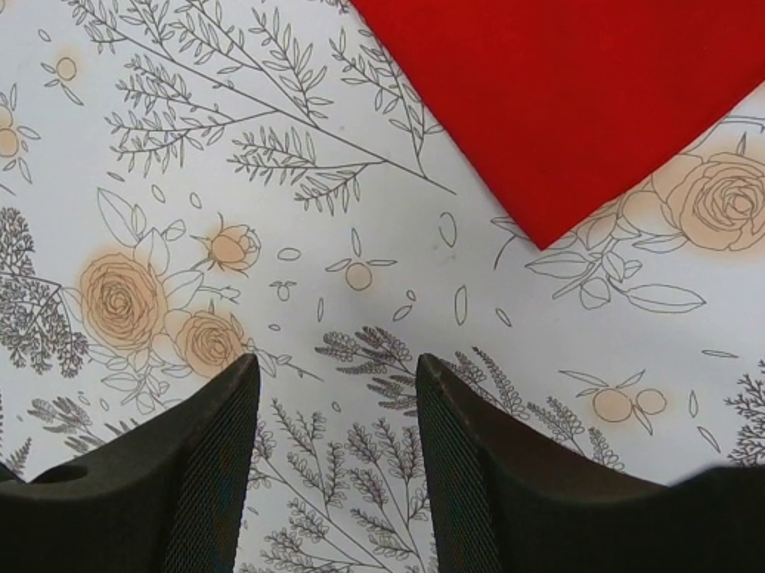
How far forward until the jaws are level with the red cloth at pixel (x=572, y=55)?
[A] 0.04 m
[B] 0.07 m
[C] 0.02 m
B
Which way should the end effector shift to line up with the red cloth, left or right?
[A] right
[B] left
A
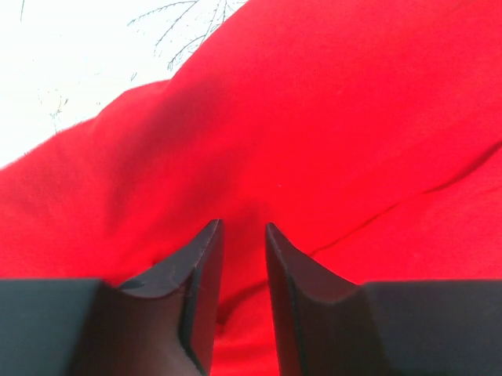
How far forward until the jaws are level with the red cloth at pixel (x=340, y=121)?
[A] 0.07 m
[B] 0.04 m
B
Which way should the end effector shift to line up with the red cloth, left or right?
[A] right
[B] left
A
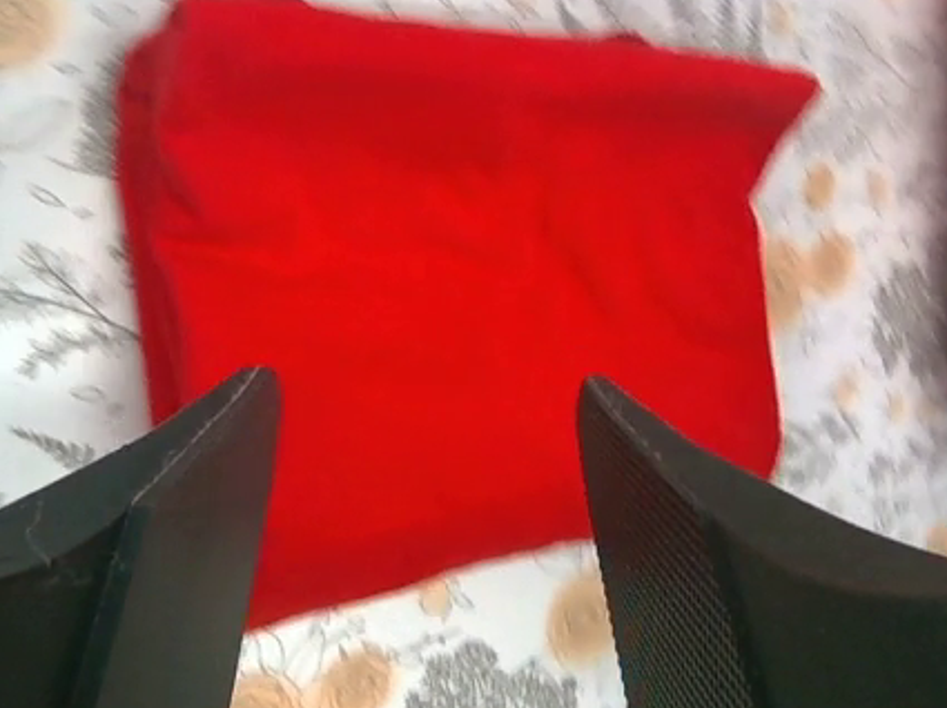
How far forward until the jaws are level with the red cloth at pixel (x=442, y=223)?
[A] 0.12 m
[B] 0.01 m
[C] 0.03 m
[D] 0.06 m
A
